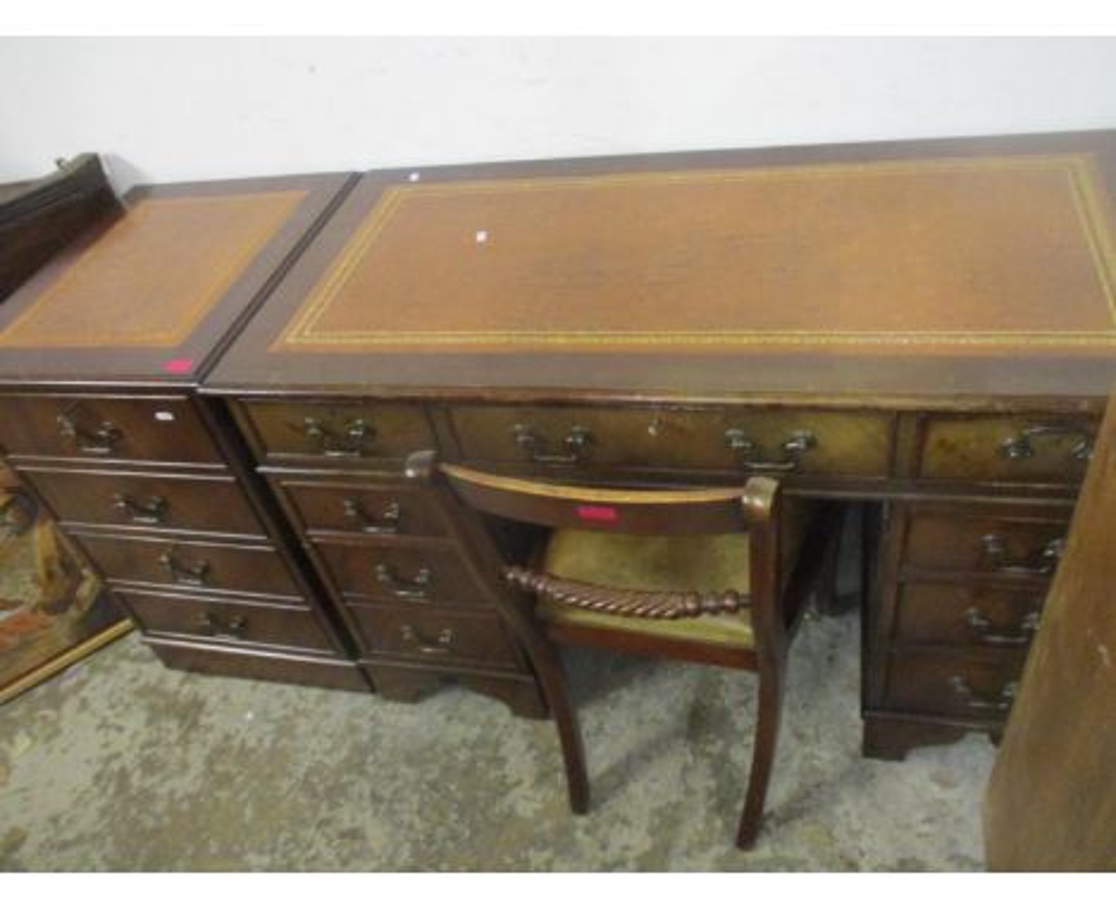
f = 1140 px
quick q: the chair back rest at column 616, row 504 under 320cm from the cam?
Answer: yep
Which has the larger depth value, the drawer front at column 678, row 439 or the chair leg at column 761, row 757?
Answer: The chair leg is farther.
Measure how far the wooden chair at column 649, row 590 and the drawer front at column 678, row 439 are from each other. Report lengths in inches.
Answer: They're about 12.3in apart.
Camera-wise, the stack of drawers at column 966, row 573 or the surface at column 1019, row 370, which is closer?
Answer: The surface at column 1019, row 370 is closer.
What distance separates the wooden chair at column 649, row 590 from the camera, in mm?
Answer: About 1930mm from the camera.
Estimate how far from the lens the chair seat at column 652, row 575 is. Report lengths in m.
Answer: Estimated at 1.959m.
